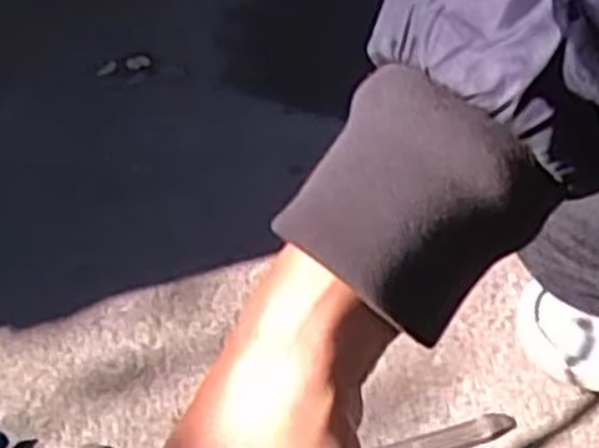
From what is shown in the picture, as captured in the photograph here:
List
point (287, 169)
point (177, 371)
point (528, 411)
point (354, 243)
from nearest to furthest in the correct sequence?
point (354, 243) → point (528, 411) → point (177, 371) → point (287, 169)

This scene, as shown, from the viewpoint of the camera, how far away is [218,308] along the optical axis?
793 millimetres

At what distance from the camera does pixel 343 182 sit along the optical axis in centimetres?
28.2

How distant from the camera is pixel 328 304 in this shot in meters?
0.27

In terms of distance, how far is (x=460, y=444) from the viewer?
649 mm

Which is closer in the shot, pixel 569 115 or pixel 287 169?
pixel 569 115

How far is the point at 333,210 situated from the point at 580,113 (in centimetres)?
8.5

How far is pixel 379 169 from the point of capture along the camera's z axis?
278 mm

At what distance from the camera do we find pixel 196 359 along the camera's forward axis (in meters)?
0.75

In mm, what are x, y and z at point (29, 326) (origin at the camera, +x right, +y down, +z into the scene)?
(-236, 90, 799)

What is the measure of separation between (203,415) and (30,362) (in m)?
0.52

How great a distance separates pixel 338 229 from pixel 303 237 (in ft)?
0.04

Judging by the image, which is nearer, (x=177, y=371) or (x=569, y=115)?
(x=569, y=115)

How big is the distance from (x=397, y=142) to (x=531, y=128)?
0.04 meters

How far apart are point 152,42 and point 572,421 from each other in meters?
1.01

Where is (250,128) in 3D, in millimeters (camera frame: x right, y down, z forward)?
(-55, -108, 1015)

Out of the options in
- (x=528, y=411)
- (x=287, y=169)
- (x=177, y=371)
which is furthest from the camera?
(x=287, y=169)

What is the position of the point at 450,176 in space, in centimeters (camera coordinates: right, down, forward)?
(4.7, -1.5, 27.8)

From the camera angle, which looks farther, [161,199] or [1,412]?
[161,199]

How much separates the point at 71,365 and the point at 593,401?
417 mm

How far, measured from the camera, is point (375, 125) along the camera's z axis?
28.6 cm

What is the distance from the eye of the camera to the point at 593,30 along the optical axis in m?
0.28

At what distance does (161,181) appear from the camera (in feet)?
3.21
